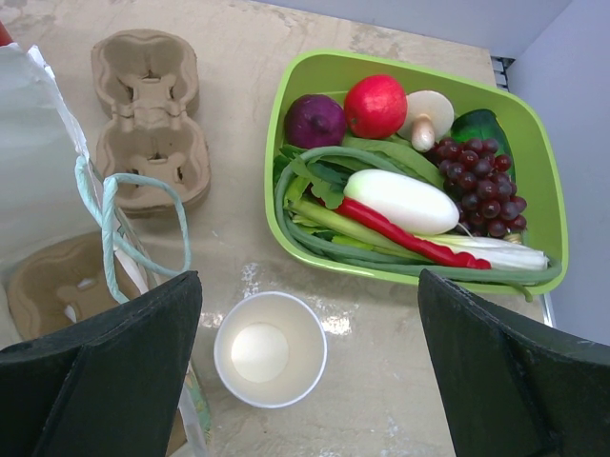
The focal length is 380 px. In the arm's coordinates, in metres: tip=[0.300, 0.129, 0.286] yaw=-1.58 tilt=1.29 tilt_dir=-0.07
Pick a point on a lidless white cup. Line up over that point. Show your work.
Lidless white cup: pixel (270, 345)
Where the gripper would land: (263, 351)
Offset right in the image ≈ 0.006 m
Offset up in the image ≈ 0.007 m
Image right, in the arm's axes = (cos(yaw), sin(yaw)) = (cos(-1.58), sin(-1.58)) = (-0.009, -1.000)
Image up, in the arm's axes = (-sin(yaw), cos(yaw)) = (1.000, -0.009)
Move = offset right × image right + offset up × image up = 0.006 × (-0.009, -1.000) + 0.007 × (1.000, -0.009) = (0.007, -0.006) m
New position = tip + move = (0.300, 0.129) + (0.007, -0.006) = (0.307, 0.123) m
Length of the move = √(0.007² + (-0.006)²) = 0.009 m
Lined up before the move (within 0.02 m)? 0.009 < 0.02, so yes
